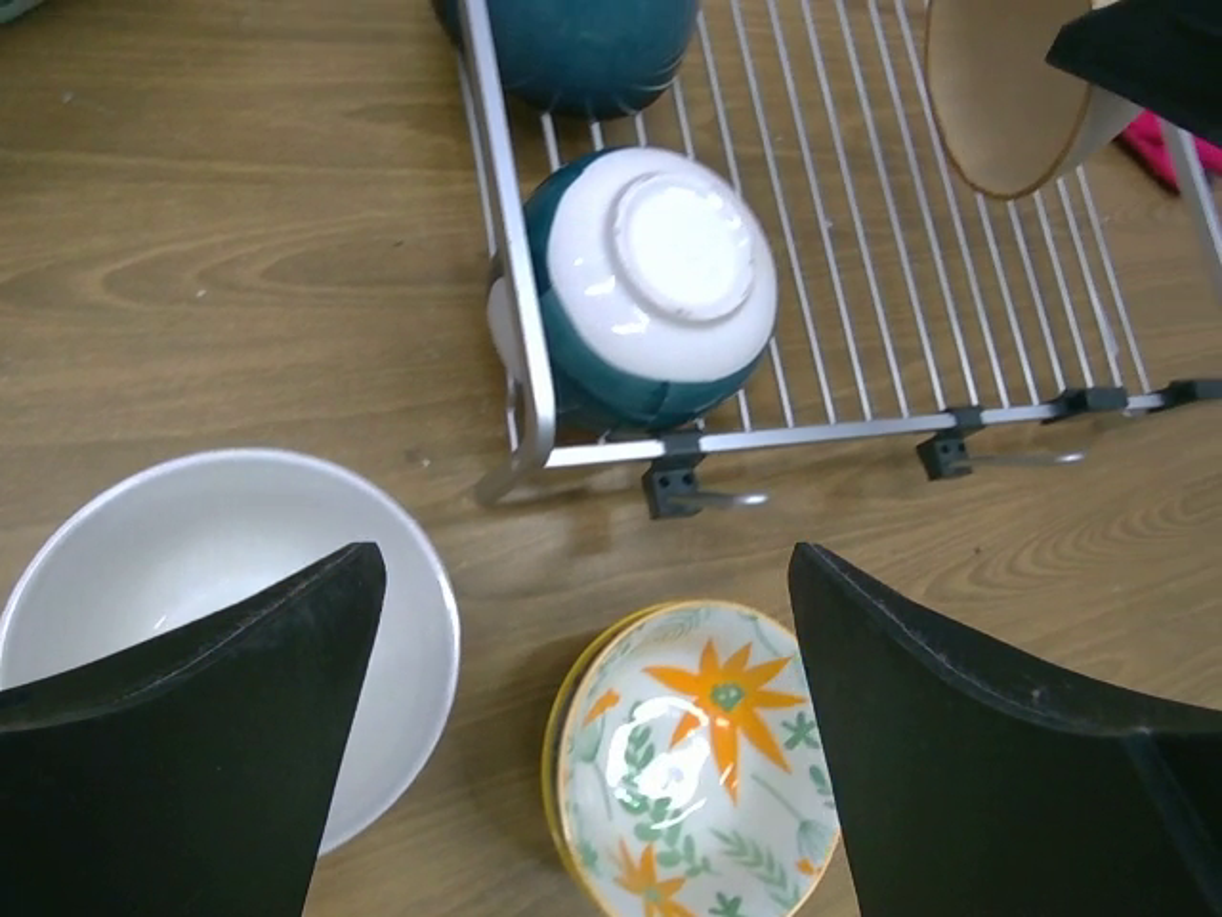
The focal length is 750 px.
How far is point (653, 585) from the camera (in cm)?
34.8
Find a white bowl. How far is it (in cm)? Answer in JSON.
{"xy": [197, 533], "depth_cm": 23.5}
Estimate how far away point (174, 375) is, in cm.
29.2
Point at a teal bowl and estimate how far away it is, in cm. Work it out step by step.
Location: (652, 258)
Edges: (633, 147), (681, 424)
Apparent size = √((681 - 633)² + (424 - 147)²) = 281 px
Actual size ≈ 10.2 cm
Depth = focal length × actual size / apparent size = 750 × 10.2 / 281 = 27.2 cm
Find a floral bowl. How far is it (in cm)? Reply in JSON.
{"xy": [690, 807], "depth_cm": 30.8}
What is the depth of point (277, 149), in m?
0.326
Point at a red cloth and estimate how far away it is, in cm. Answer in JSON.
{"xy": [1142, 148], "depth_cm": 56.0}
